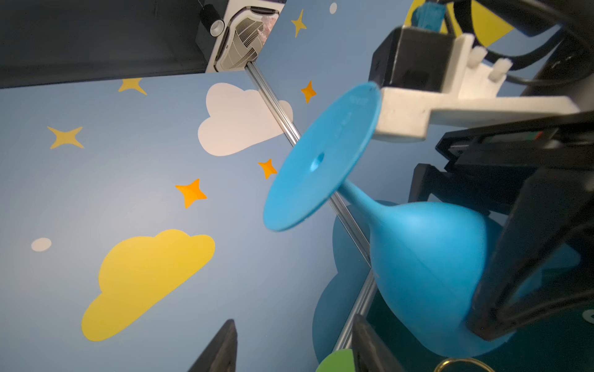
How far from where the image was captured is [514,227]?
100mm

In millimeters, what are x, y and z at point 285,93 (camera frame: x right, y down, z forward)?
(-25, -373, 740)

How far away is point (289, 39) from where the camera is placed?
0.65 metres

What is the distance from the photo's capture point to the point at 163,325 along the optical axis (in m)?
0.40

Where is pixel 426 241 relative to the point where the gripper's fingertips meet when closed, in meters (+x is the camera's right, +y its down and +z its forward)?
(0.073, -0.034, 0.018)

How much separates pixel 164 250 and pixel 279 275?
287 mm

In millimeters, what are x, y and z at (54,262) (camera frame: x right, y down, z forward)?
(-386, 81, 338)

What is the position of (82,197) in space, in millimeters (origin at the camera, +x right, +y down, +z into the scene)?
(-385, -19, 382)

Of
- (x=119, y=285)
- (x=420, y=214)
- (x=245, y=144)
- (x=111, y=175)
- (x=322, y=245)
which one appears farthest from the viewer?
(x=322, y=245)

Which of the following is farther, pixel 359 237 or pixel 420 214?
pixel 359 237

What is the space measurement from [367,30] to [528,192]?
606 millimetres

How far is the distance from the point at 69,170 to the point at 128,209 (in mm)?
111

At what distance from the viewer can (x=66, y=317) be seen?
0.33m

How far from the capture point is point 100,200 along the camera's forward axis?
396 mm

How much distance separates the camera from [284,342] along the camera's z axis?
1.741ft

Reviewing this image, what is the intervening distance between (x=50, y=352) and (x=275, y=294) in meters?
0.40

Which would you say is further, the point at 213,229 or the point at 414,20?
the point at 213,229

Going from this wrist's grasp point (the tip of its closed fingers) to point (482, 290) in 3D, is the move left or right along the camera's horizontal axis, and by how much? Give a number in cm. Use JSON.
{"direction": "right", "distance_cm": 9.9}

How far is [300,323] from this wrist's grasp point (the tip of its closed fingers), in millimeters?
540

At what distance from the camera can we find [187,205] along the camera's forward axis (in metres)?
0.49

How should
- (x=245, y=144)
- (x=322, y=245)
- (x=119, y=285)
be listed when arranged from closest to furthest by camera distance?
(x=119, y=285) → (x=245, y=144) → (x=322, y=245)

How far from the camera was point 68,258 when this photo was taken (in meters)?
0.35

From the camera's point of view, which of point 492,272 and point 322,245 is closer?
point 492,272

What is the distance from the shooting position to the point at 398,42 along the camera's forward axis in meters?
0.10

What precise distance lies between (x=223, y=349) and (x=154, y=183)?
48.6 centimetres

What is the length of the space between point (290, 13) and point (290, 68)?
0.418 feet

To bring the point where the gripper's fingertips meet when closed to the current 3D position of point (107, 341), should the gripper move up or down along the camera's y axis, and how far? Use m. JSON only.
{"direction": "down", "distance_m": 0.156}
